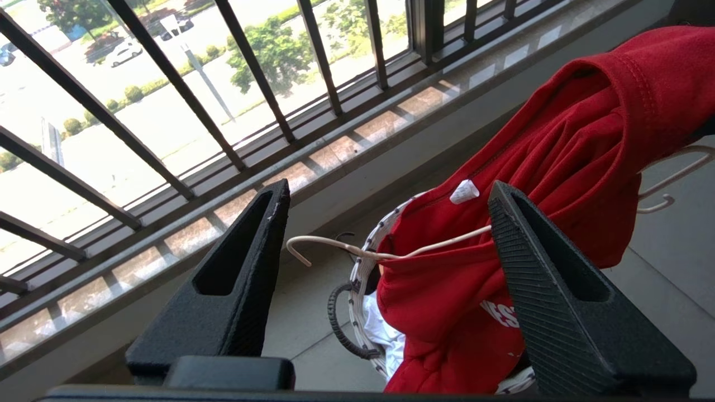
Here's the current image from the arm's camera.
The spot at column 496, row 94 appears at a camera distance of 39.8 inches.
The distance between the camera and the spot at column 326, row 262 comes out to 41.5 inches.
The distance separating the spot at column 496, row 94 and the spot at column 326, row 262 is roughly 26.5 inches.
The distance between the camera and the spot at column 640, row 299 comes out to 31.4 inches.
In the real scene, the spot at column 349, row 377 and the spot at column 125, row 292 are separated by 21.6 inches, point to point.
From where the picture was taken, the spot at column 313, row 351 is about 37.0 inches away.
The spot at column 125, row 292 appears at a camera distance of 31.0 inches.
The spot at column 51, row 195 lies at roughly 27.6 inches from the camera.
